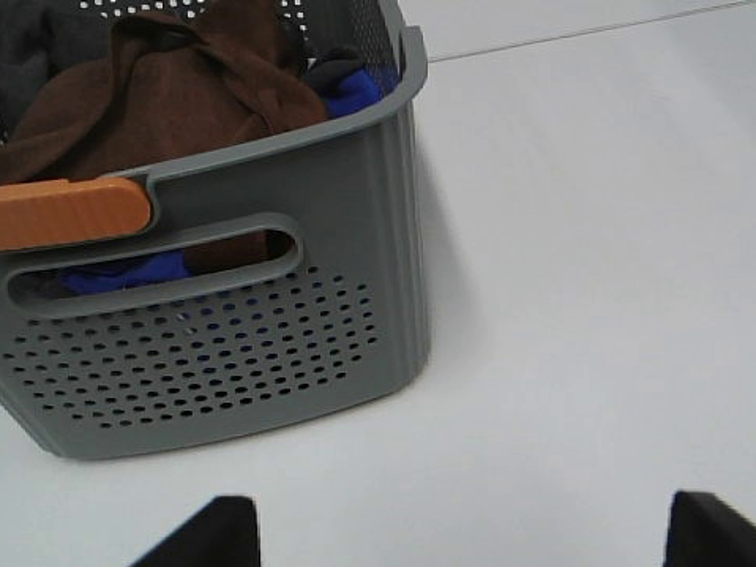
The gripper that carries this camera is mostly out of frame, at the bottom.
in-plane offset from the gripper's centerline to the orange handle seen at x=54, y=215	14.7 cm left, then 1.4 cm up
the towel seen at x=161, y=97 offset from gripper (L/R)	17.2 cm left
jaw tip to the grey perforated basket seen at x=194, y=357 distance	28.9 cm
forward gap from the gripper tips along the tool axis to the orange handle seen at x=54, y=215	18.9 cm
